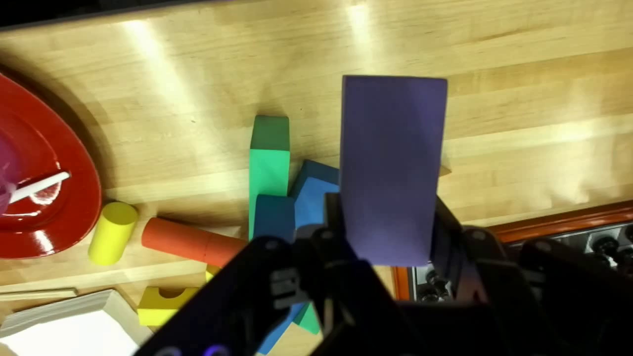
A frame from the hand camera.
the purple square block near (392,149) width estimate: 3.7 cm.
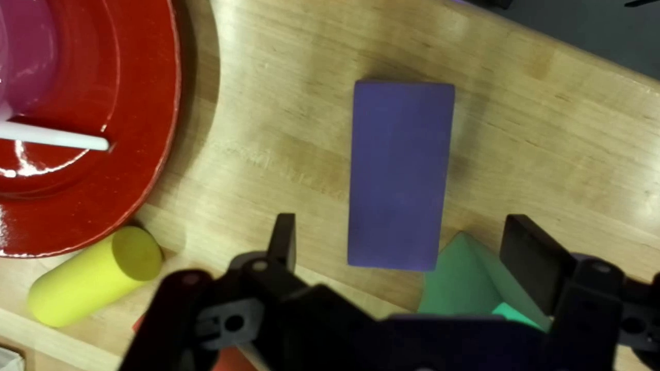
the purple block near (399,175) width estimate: 3.7 cm.
